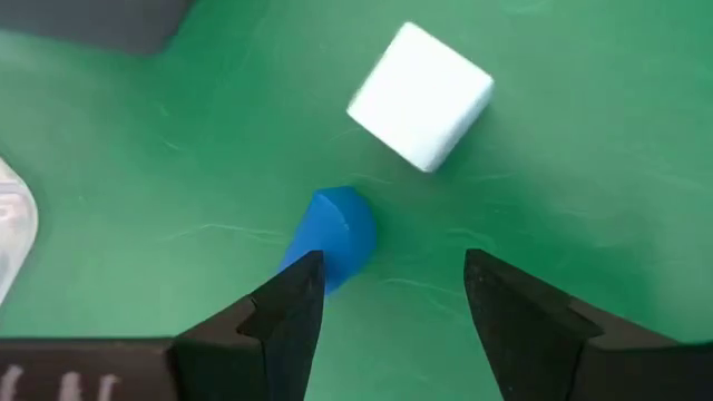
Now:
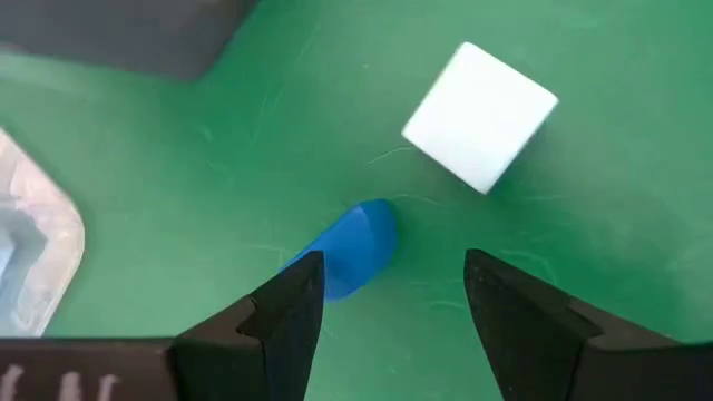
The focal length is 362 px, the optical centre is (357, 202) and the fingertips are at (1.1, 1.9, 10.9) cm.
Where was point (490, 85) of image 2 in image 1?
[429, 63]
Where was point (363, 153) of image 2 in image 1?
[319, 133]
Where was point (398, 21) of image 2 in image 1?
[349, 1]
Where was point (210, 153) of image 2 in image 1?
[165, 131]
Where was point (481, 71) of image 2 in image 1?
[421, 52]
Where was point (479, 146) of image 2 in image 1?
[416, 125]
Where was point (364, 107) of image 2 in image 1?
[317, 87]
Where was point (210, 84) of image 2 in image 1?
[166, 60]
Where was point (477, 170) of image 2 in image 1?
[418, 151]
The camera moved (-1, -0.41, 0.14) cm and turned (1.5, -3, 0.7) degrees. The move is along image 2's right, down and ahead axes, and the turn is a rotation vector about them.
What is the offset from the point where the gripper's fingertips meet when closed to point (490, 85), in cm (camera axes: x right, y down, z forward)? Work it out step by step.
Match in image 1: (429, 63)
Lens distortion: small
With the camera's turn undone = (429, 63) rotated by (-1.5, 3, -0.7) degrees = (446, 71)
Disparity in x = 446 - 490 = -44 px
Pixels from centre = 446 - 357 = 89 px
Depth = (focal length * move right - pixels from centre * move ahead) / disparity = (362 * (-1) - 89 * 0.14) / (-44) = (-362 - 12.46) / (-44) = -374.46 / (-44) = 8.5 cm
Right of the camera = (x - centre x) * depth / focal length = (490 - 357) * 8.5 / 362 = 3.1 cm
Down from the camera = (y - centre y) * depth / focal length = (85 - 202) * 8.5 / 362 = -2.7 cm
Offset = (right, down, depth) - fingertips = (3.1, -2.7, 8.5) - (1.1, 1.9, 10.9) = (2.0, -4.6, -2.4) cm
Would closing now pinch that exact spot? no
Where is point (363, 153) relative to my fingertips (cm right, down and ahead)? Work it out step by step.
Match in image 1: (319, 133)
Lens distortion: small
With the camera's turn undone = (319, 133) rotated by (-1.5, 3, -0.7) degrees = (337, 143)
Disparity in x = 337 - 363 = -26 px
Pixels from centre = 337 - 357 = -20 px
Depth = (focal length * move right - pixels from centre * move ahead) / disparity = (362 * (-1) - (-20) * 0.14) / (-26) = (-362 - (-2.8)) / (-26) = -359.2 / (-26) = 13.8 cm
Right of the camera = (x - centre x) * depth / focal length = (363 - 357) * 13.8 / 362 = 0.2 cm
Down from the camera = (y - centre y) * depth / focal length = (153 - 202) * 13.8 / 362 = -1.9 cm
Offset = (right, down, depth) - fingertips = (0.2, -1.9, 13.8) - (1.1, 1.9, 10.9) = (-0.9, -3.8, 2.9) cm
Would closing now pinch that exact spot? no
